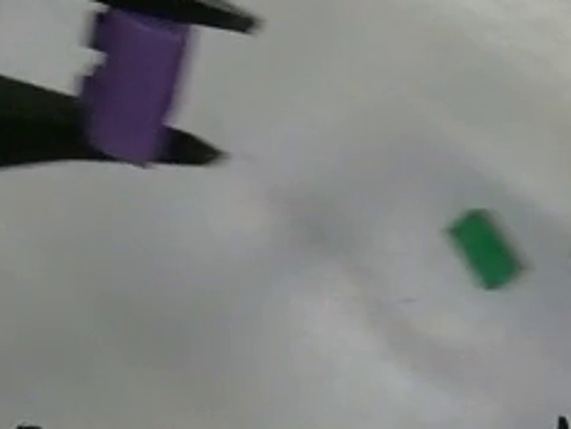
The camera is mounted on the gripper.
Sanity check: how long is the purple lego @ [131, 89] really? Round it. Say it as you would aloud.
three centimetres

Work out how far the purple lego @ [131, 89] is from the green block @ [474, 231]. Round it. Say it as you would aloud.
twenty-one centimetres

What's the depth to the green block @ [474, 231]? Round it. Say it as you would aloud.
forty-one centimetres

